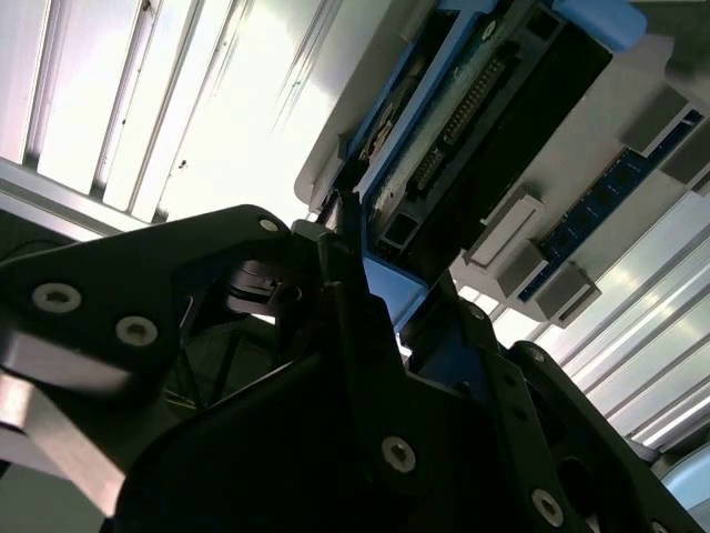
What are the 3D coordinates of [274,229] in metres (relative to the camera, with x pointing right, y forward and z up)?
(-0.019, 0.107, 0.009)

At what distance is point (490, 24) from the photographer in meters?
0.103

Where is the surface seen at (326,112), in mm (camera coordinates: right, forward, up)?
(-15, 249, 86)

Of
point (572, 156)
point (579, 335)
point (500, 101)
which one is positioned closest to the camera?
point (500, 101)

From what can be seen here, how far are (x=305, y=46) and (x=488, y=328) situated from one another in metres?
0.185

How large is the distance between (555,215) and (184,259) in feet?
0.822

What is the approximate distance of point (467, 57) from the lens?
0.358ft

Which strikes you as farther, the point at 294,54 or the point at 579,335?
the point at 579,335

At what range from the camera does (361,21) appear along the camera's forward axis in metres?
0.224

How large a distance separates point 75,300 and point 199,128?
21.3cm

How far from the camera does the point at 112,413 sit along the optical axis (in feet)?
0.205

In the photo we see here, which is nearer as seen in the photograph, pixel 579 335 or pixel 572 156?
pixel 572 156

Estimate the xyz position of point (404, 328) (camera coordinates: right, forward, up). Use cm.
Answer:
(1.6, 13.6, -2.0)

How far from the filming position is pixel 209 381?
1.235m

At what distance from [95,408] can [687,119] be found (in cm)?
27.9

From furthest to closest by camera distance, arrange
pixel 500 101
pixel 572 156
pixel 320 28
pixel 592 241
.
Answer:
pixel 592 241
pixel 572 156
pixel 320 28
pixel 500 101

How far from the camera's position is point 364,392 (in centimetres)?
7.0

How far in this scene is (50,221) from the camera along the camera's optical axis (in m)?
0.281

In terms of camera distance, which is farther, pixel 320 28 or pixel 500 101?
pixel 320 28

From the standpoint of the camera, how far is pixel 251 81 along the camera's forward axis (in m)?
0.241

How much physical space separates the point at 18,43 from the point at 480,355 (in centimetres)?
27.9

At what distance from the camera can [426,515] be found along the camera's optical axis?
0.063 m

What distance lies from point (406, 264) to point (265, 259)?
0.125 feet
